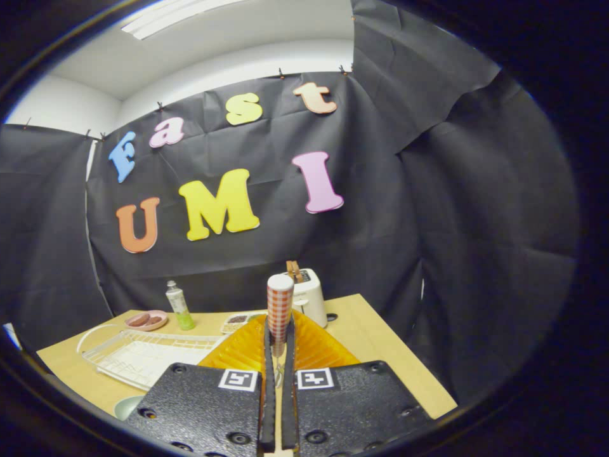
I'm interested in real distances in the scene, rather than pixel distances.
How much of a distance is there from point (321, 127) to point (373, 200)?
457 mm

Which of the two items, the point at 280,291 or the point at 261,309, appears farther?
the point at 261,309

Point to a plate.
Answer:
(126,405)

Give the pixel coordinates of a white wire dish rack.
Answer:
(147, 355)

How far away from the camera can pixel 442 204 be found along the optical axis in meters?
0.634

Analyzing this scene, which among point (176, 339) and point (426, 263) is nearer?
point (176, 339)

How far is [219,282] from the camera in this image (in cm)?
79.5

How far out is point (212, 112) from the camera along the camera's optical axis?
2.692 feet

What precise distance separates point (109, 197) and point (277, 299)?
1.285 meters

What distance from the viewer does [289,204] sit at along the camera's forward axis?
83.5 cm

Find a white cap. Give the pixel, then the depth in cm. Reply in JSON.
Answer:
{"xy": [172, 284], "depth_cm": 56.4}

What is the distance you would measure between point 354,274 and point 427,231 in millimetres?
385

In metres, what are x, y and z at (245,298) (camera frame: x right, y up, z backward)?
(-0.248, -0.345, -0.801)

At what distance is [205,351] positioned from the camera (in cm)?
39.1

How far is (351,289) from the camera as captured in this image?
0.841 m

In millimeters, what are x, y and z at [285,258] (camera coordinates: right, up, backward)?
(-78, -138, -824)

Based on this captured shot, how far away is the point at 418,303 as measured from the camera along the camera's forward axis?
832 mm

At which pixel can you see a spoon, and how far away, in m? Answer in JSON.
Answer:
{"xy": [280, 315], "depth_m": 0.102}

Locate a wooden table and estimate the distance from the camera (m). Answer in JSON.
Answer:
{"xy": [376, 330], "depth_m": 0.442}

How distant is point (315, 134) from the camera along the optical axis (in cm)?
85.8

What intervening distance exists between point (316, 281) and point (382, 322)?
0.768ft

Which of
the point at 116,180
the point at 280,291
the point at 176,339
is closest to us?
the point at 280,291

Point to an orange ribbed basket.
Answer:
(312, 345)
